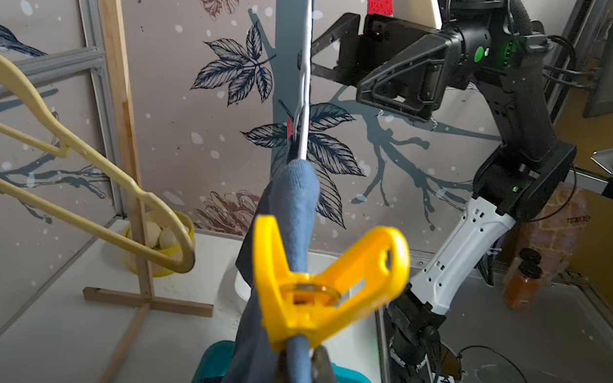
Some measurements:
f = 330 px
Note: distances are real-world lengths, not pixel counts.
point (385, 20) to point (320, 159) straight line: 53.8 centimeters.
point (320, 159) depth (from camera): 84.4 centimeters.
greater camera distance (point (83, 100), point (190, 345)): Point (83, 100).
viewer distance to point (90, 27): 71.7 centimeters.
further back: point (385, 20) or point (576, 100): Point (576, 100).
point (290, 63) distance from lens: 73.8 centimeters.
